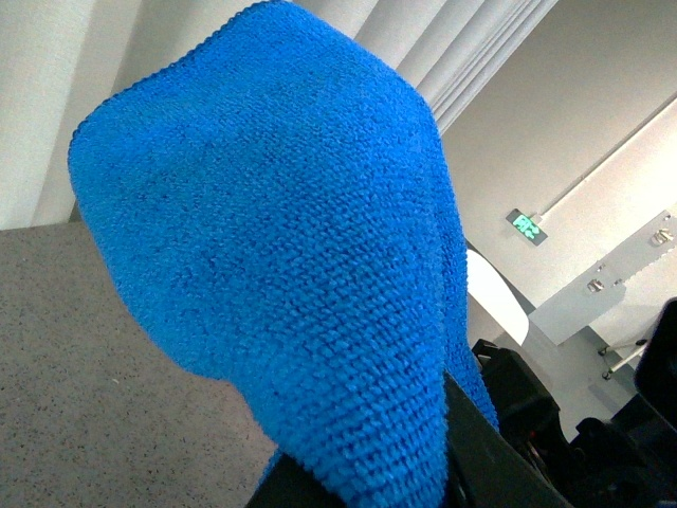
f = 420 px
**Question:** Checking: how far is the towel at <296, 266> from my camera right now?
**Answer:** Roughly 7.4 cm from the viewpoint.

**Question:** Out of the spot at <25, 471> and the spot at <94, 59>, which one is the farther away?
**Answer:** My answer is the spot at <94, 59>.

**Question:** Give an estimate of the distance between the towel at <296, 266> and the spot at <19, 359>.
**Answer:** Roughly 41.6 cm.

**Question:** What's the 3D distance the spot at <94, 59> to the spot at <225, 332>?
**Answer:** Close to 40.2 cm.

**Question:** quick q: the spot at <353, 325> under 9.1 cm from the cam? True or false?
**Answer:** True

